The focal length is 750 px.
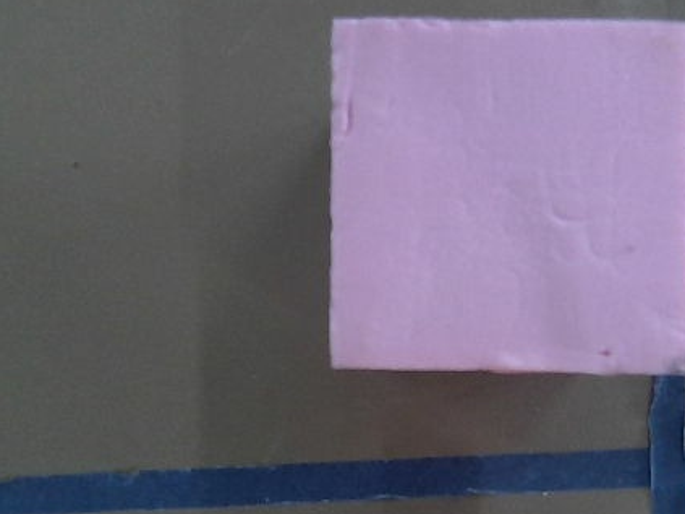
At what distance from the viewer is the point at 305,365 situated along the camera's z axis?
187 mm

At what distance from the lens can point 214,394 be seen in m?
0.187

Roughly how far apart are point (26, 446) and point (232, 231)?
7.4cm

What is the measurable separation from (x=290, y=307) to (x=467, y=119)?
0.255 ft

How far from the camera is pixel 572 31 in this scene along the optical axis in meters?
0.127

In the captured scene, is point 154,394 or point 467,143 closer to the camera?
point 467,143

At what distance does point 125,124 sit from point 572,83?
0.372 ft

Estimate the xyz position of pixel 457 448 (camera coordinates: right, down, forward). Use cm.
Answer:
(2.9, 4.7, 18.3)

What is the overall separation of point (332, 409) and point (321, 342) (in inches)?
0.66

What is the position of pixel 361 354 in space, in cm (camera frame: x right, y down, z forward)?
(0.3, 1.6, 12.6)

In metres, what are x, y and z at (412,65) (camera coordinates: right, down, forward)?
(0.012, -0.032, 0.128)

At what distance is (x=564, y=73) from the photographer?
0.127 m

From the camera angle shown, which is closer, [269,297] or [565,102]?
[565,102]

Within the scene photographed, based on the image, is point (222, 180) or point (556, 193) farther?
point (222, 180)

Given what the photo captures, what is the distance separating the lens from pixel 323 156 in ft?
0.621

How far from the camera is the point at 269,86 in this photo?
0.626 ft

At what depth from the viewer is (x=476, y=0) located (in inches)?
7.47

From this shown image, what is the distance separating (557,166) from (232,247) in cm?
9.0

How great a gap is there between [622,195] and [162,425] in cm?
12.2

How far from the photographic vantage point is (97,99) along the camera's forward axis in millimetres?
193

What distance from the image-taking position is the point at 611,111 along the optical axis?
0.126m
